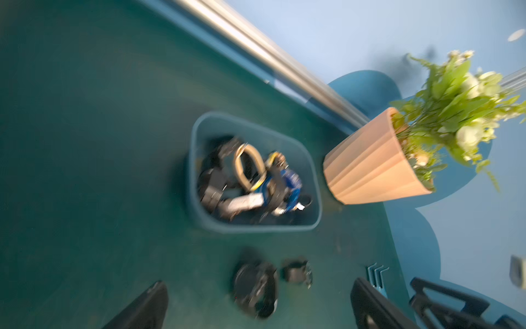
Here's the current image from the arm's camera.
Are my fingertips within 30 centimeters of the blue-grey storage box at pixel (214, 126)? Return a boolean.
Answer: true
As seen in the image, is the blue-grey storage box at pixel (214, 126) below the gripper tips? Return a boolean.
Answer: false
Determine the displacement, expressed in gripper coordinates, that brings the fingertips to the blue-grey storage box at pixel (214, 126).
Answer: 6.9 centimeters to the left, 2.1 centimeters up and 21.3 centimeters forward
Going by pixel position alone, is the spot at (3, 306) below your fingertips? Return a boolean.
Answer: true
